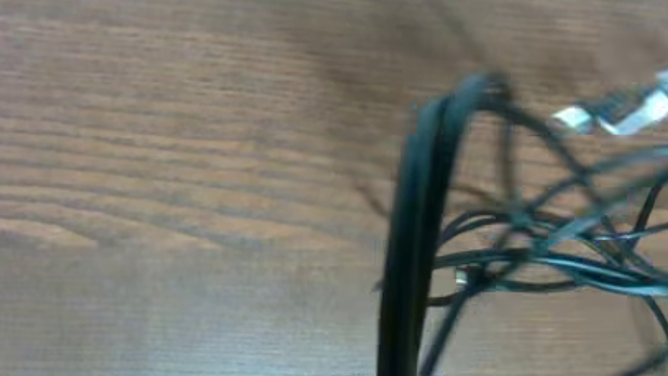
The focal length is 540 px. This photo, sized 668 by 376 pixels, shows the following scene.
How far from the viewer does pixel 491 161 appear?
35.9 cm

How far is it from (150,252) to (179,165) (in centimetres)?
5.7

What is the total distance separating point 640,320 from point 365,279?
0.644 feet

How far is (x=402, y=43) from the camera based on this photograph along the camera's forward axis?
37.0 centimetres

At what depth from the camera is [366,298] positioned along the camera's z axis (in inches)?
13.42

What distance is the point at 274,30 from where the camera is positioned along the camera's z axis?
368mm

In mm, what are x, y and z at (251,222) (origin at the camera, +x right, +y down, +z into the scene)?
(-51, 22, 346)

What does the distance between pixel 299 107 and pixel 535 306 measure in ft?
0.68

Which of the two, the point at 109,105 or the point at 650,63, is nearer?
the point at 109,105

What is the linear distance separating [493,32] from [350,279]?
201mm

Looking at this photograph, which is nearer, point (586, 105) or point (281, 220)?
point (281, 220)

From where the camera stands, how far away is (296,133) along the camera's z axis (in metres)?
0.36

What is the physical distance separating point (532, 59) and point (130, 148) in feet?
0.91

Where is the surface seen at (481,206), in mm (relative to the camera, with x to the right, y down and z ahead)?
(101, 12, 354)

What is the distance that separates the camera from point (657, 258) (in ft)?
1.16

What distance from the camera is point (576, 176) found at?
0.36 m

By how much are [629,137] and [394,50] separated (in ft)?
0.59

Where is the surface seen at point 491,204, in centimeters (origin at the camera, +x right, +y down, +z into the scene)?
(10.8, 1.1, 35.4)

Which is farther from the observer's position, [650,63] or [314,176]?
[650,63]

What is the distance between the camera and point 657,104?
1.220 feet

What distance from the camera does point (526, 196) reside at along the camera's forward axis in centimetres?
35.6
